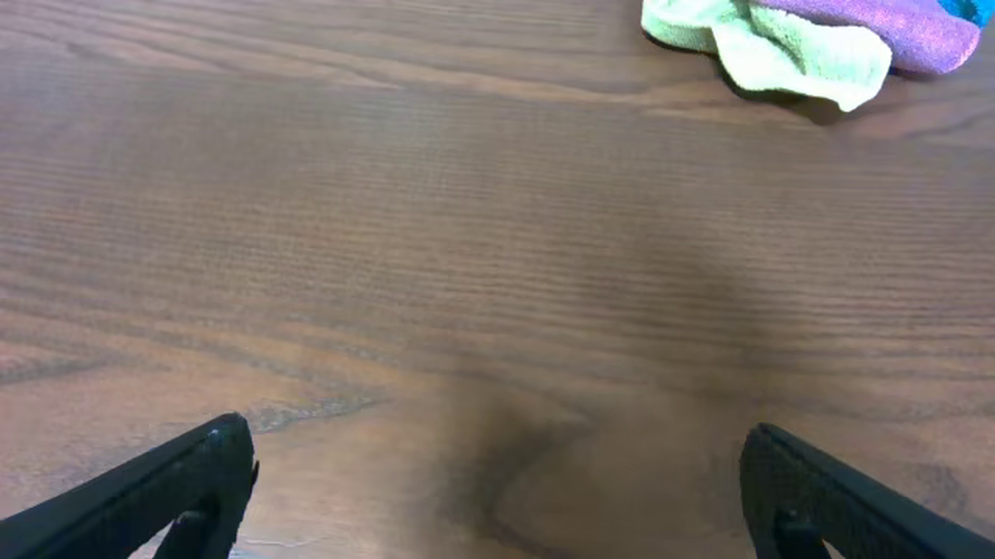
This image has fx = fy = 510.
If every pixel's x were replaced by width minus x, which side would the purple cloth @ (930, 38) land on, right or left?
Left.
The purple cloth @ (930, 38) would fall on which page of a book spread, left or right, if the image is printed mirrored?
Left.
